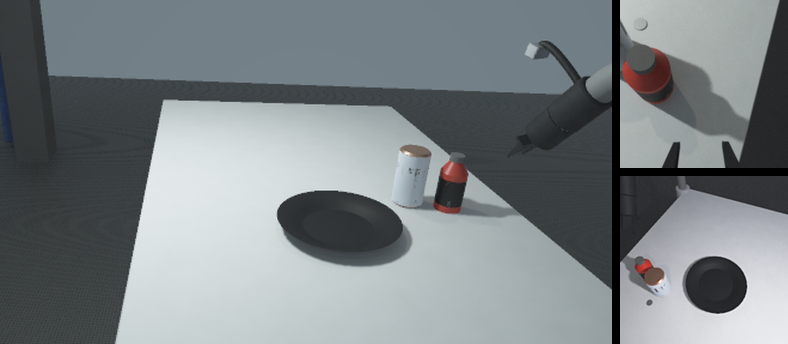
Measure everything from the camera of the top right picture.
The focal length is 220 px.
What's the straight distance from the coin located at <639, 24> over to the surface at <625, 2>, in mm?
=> About 50 mm
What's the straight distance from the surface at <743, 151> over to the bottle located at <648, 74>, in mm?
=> About 1001 mm
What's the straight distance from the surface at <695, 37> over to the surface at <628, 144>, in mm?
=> About 205 mm
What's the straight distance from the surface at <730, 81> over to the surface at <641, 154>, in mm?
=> About 179 mm
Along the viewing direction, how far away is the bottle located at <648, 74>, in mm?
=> About 237 mm
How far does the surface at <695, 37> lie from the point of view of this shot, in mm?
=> About 371 mm
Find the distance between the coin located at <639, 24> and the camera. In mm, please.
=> About 366 mm
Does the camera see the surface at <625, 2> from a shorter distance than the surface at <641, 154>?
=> No
